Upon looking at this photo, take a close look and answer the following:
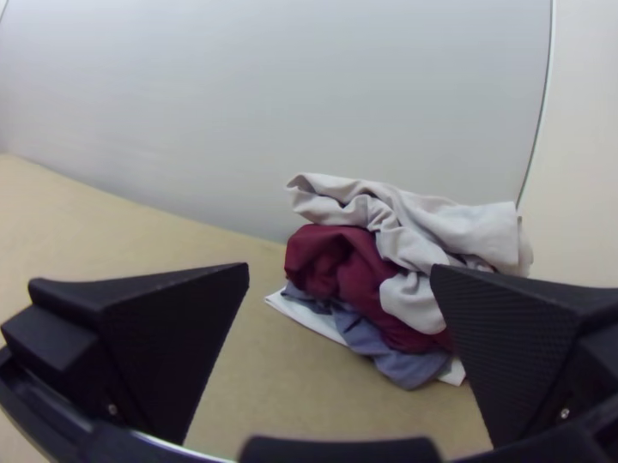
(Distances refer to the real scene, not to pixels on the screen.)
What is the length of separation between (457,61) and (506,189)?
34.8 centimetres

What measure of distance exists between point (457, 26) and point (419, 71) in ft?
0.557

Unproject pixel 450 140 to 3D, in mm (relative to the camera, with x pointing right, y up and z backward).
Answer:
(316, 202, -585)

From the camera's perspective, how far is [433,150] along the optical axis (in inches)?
23.29

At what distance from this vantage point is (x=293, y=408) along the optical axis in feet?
0.728

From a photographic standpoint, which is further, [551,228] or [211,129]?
[551,228]

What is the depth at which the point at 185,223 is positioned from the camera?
546 mm

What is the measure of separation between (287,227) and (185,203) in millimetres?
231

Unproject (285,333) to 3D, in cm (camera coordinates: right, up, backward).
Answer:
(-2.9, -11.7, -32.5)

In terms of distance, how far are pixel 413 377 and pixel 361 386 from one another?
0.052m

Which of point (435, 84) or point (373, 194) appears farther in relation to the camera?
point (435, 84)

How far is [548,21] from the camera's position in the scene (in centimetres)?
46.2

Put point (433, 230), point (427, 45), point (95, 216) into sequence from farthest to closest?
1. point (427, 45)
2. point (95, 216)
3. point (433, 230)

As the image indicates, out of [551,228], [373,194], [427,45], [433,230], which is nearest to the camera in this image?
[433,230]

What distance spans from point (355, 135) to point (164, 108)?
0.418 metres

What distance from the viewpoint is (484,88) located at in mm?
545

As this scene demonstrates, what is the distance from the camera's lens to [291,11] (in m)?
0.485

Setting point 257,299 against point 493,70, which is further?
point 493,70

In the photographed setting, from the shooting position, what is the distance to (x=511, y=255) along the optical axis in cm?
20.7

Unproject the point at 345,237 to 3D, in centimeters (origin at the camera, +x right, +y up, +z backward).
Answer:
(3.7, -0.6, -29.7)

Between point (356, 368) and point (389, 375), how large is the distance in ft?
0.122

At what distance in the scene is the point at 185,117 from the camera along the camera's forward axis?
548 millimetres

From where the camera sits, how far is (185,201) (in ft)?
1.974
